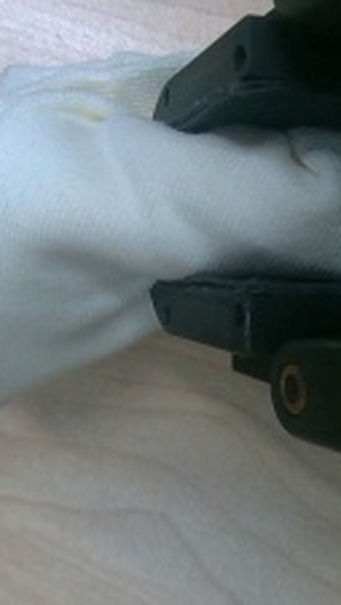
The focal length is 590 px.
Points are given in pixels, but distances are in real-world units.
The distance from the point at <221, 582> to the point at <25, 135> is 105 millimetres.
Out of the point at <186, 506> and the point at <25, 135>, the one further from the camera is the point at <186, 506>.
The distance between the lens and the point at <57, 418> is 135 millimetres.
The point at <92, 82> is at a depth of 102 millimetres.
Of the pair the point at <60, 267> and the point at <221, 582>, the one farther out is the point at <221, 582>.
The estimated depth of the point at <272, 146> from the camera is 87 millimetres.
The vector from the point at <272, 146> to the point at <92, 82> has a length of 37 millimetres.
